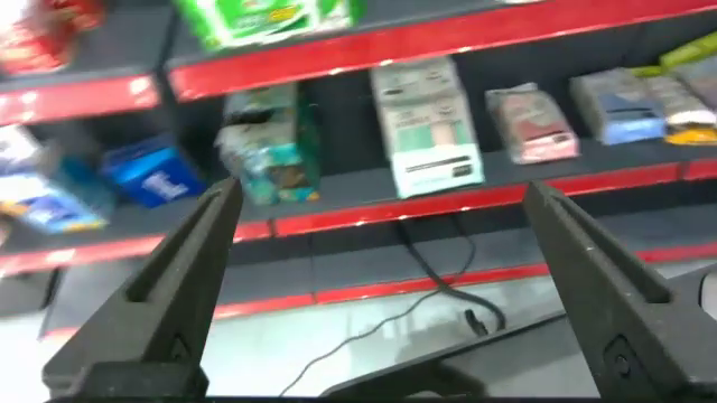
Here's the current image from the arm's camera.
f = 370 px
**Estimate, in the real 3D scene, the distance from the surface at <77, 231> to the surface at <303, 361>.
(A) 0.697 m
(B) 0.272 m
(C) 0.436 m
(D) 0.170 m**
A

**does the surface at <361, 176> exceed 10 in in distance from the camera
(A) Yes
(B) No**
A

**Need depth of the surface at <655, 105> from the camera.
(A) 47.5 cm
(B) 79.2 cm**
B

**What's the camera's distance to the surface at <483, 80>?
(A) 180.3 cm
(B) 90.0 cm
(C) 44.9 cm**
B

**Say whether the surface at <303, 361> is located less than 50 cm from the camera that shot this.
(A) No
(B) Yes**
A

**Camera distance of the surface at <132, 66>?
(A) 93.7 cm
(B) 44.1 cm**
B

